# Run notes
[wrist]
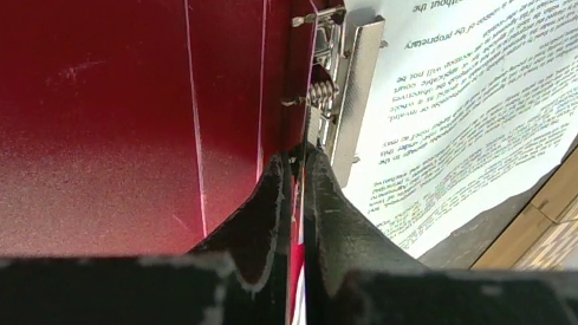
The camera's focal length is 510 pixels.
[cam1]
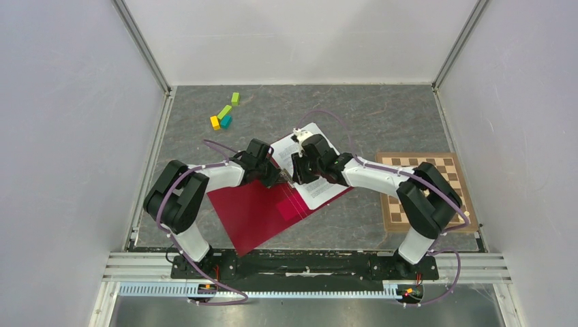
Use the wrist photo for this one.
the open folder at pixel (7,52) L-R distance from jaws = 1.8 inches left.
